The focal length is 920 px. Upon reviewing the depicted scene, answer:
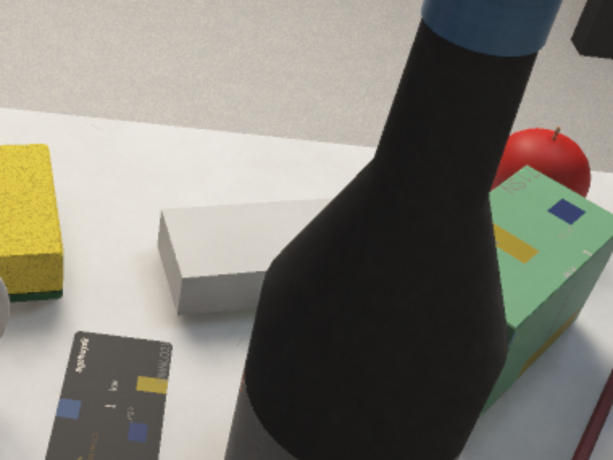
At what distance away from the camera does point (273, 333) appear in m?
0.267

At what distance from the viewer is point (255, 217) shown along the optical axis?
21.66 inches

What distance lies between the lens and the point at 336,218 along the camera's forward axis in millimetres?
256

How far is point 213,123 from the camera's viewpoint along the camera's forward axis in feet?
7.088

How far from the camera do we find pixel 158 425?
0.459 m

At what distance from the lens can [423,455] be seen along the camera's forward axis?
0.273 m

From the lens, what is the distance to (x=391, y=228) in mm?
242

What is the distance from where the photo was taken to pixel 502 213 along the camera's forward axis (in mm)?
513
